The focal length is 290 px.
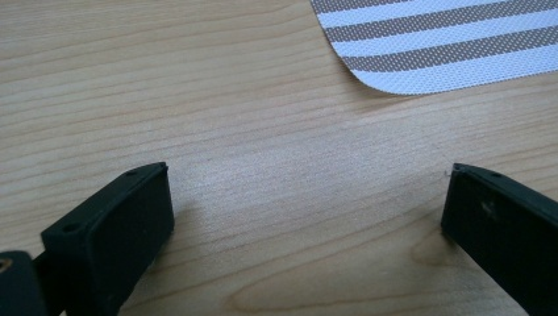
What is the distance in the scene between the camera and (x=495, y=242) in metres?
0.069

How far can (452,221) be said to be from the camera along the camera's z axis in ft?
0.276

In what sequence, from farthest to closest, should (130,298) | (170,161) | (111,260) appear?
(170,161), (130,298), (111,260)

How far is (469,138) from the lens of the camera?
4.43 inches

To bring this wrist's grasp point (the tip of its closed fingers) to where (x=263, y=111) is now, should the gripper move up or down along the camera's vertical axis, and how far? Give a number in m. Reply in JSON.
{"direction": "up", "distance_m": 0.027}

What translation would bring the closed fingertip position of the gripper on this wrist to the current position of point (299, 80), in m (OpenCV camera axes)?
(-0.001, -0.041, 0.011)

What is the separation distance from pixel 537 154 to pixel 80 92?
7.37 inches

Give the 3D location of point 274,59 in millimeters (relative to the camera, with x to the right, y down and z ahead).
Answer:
(-2, -45, 130)

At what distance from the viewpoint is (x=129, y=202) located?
0.067 metres

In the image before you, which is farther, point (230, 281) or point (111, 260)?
point (230, 281)

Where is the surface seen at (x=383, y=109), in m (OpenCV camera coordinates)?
(0.043, -0.020, 0.118)

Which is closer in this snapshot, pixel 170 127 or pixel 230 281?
pixel 230 281

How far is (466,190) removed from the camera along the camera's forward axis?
0.251ft

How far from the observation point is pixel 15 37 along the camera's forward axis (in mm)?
136

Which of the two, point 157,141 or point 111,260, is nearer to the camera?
point 111,260

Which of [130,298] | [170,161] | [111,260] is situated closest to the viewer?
[111,260]

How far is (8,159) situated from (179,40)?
84mm

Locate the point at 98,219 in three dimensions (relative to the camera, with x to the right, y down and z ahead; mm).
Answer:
(-37, 12, 58)

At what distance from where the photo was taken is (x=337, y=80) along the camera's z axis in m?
0.125

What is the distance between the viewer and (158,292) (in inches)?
3.45

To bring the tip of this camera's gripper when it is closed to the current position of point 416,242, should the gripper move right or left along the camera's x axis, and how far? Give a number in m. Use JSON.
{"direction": "right", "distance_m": 0.036}

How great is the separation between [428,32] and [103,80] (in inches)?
6.02

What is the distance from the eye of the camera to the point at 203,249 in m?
0.094

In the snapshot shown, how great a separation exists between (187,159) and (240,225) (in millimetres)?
33

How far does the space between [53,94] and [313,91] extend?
0.111 m

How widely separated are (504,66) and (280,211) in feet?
0.399

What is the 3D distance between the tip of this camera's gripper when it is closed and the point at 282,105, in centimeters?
3.1
